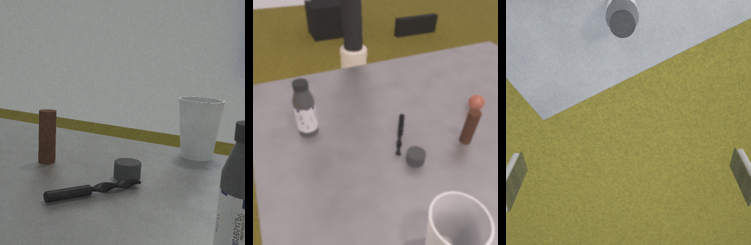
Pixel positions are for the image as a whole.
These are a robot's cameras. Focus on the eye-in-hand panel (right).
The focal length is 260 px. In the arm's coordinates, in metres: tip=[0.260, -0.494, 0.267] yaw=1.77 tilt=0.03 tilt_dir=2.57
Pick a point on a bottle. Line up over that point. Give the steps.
Bottle: pixel (622, 14)
Where the gripper would land: (623, 31)
Error right in the picture ≈ -0.001 m
Error up in the picture ≈ 0.020 m
Picture right, in the arm's axes = (cos(yaw), sin(yaw)) = (cos(1.77), sin(1.77)) = (-0.198, 0.980)
Picture up, in the arm's axes = (-sin(yaw), cos(yaw)) = (-0.980, -0.198)
Move = error right · picture right + error up · picture up = -0.001 · (-0.198, 0.980) + 0.020 · (-0.980, -0.198) = (-0.019, -0.005) m
Goal = tip + move = (0.260, -0.494) + (-0.019, -0.005) = (0.241, -0.499) m
Length of the move = √((-0.019)² + (-0.005)²) = 0.01965 m
Lined up already (within 0.02 m)? 0.01965 < 0.02, so yes
